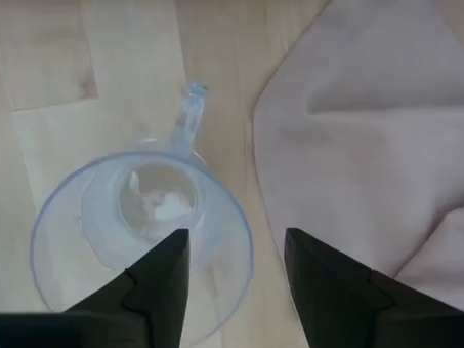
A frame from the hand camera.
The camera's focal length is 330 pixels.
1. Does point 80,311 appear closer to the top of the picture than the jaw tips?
No.
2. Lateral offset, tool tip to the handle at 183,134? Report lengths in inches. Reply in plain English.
Centering the tool tip on the handle at 183,134 calls for a sideways translation of 0.9 in left.
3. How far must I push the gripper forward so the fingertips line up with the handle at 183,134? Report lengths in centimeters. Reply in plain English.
Moving straight along its axis, the tool tip reaches the level of the handle at 183,134 after 8.4 cm.
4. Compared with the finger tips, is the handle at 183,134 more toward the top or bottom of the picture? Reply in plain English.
The handle at 183,134 is closer to the top edge than the finger tips.
